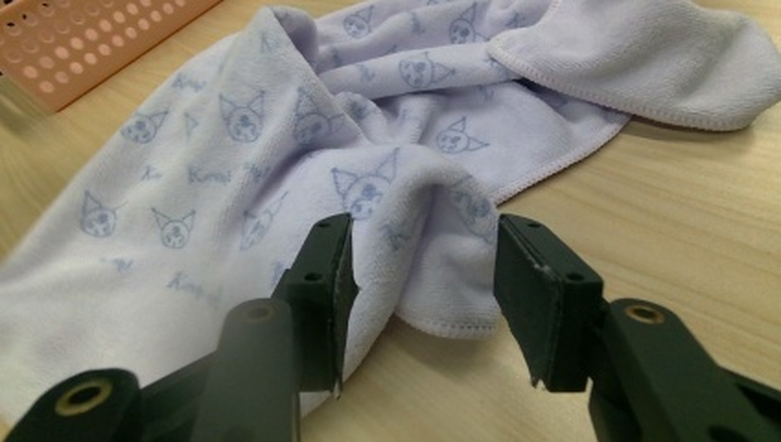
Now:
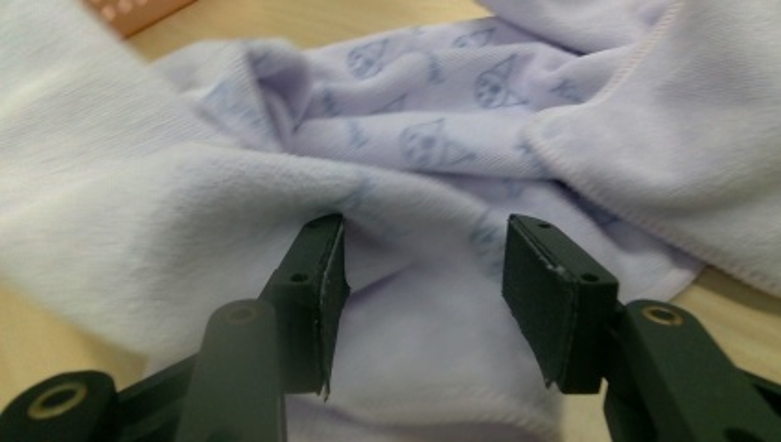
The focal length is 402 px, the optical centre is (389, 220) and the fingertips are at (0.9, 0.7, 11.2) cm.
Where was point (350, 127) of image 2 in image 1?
[359, 68]
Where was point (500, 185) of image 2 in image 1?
[477, 92]
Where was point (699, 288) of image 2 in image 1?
[624, 135]
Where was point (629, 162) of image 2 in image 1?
[565, 52]
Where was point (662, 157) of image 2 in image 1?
[588, 44]
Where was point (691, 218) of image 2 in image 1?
[612, 81]
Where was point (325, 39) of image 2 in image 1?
[320, 12]
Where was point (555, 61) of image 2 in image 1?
[506, 2]
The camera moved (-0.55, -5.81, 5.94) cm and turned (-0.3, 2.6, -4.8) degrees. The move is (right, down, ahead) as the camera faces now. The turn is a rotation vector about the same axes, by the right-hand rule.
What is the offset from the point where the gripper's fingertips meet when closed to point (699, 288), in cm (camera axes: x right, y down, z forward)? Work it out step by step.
Match in image 1: (624, 135)
Lens distortion: small
Without the rotation = (624, 135) rotated by (0.3, -2.6, 4.8) degrees = (607, 154)
Parallax in y = 154 - 288 = -134 px
Pixels from centre = 154 - 220 = -66 px
Depth = (focal length * move down - pixels from centre * move ahead) / parallax = (402 * (-5.81) - (-66) * 5.94) / (-134) = (-2335.62 - (-392.04)) / (-134) = -1943.58 / (-134) = 14.5 cm
Right of the camera = (x - centre x) * depth / focal length = (699 - 389) * 14.5 / 402 = 11.2 cm
Down from the camera = (y - centre y) * depth / focal length = (288 - 220) * 14.5 / 402 = 2.5 cm
From the fingertips = (right, down, depth) - fingertips = (11.2, 2.5, 14.5) - (0.9, 0.7, 11.2) = (10.3, 1.8, 3.3) cm
Between the fingers? no
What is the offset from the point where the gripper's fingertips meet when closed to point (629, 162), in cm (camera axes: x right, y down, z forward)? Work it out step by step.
Match in image 1: (565, 52)
Lens distortion: small
Without the rotation = (565, 52) rotated by (0.3, -2.6, 4.8) degrees = (557, 67)
Parallax in y = 67 - 162 = -95 px
Pixels from centre = 67 - 220 = -153 px
Depth = (focal length * move down - pixels from centre * move ahead) / parallax = (402 * (-5.81) - (-153) * 5.94) / (-95) = (-2335.62 - (-908.82)) / (-95) = -1426.8 / (-95) = 15.0 cm
Right of the camera = (x - centre x) * depth / focal length = (629 - 389) * 15.0 / 402 = 9.0 cm
Down from the camera = (y - centre y) * depth / focal length = (162 - 220) * 15.0 / 402 = -2.2 cm
From the fingertips = (right, down, depth) - fingertips = (9.0, -2.2, 15.0) - (0.9, 0.7, 11.2) = (8.1, -2.9, 3.8) cm
Between the fingers? no
